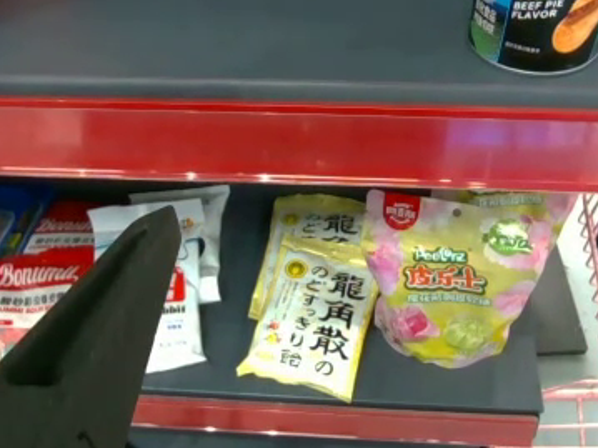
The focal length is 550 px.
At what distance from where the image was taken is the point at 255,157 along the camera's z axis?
275mm

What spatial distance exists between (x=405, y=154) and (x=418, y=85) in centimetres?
3.3

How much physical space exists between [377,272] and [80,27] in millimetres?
360

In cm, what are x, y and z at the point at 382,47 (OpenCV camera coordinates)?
(4.3, -9.0, 27.8)

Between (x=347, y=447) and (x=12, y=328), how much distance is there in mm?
585

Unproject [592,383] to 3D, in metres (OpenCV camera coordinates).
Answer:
(0.570, 0.311, 0.998)

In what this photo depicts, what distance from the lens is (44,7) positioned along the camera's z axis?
332 mm

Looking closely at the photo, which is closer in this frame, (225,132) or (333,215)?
(225,132)

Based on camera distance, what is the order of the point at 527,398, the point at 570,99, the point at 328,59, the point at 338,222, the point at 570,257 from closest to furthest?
the point at 570,99 → the point at 328,59 → the point at 527,398 → the point at 338,222 → the point at 570,257

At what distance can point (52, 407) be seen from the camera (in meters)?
0.075

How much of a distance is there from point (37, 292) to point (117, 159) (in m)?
0.465

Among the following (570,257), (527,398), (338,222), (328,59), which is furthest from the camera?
(570,257)

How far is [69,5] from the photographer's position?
33.2 centimetres

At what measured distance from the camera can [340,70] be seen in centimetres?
26.8

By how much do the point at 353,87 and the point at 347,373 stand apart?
42.8 cm

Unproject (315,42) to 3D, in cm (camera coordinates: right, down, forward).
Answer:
(0.9, -9.4, 28.6)

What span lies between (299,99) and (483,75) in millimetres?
89

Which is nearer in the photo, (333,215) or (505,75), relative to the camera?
(505,75)

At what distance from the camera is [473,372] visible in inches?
24.52

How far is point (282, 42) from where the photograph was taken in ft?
0.948

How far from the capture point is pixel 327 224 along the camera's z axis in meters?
0.716

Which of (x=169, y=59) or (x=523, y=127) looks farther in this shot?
(x=169, y=59)

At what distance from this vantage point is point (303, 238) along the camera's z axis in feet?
2.318
